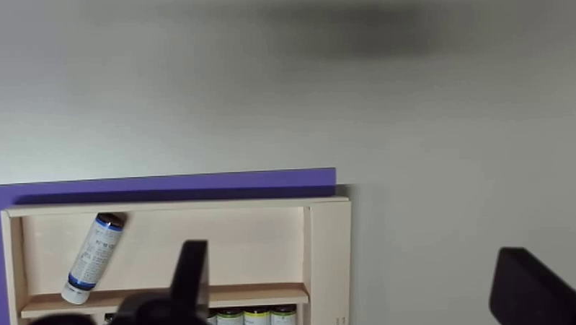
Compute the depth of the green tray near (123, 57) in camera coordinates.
not in view
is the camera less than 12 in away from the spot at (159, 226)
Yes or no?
no
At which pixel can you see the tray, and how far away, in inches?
(330, 245), 18.3 in
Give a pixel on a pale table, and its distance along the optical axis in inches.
(6, 100), 16.6 in
